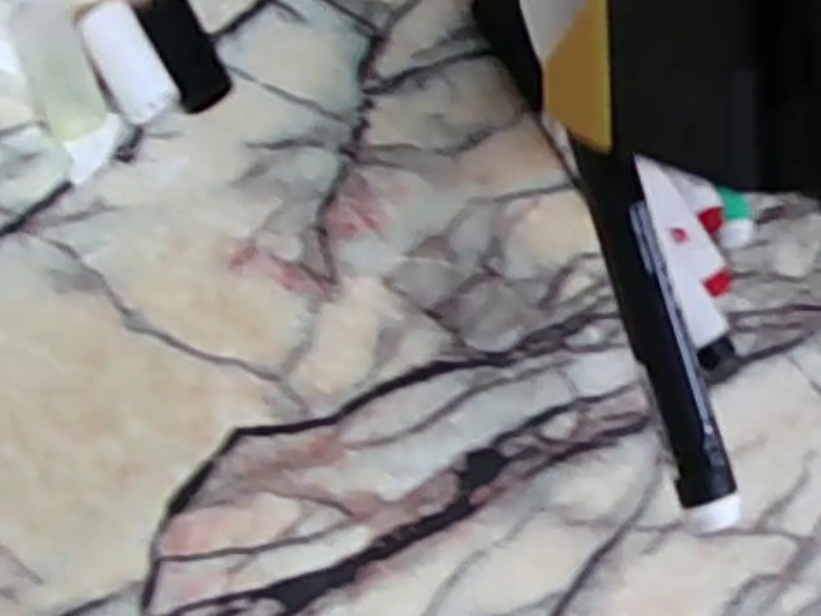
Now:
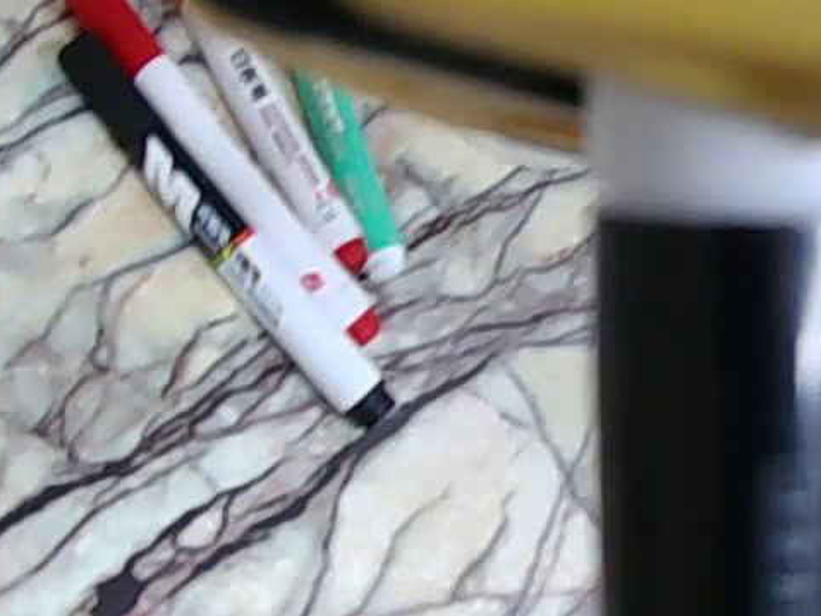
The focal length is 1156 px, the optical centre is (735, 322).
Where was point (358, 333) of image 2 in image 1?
[711, 287]
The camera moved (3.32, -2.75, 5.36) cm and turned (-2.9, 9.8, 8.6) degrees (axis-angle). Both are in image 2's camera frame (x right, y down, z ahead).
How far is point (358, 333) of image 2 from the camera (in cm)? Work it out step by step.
Match in image 1: (711, 287)
Lens distortion: too large to triangulate
Depth by eye ≈ 32.3 cm
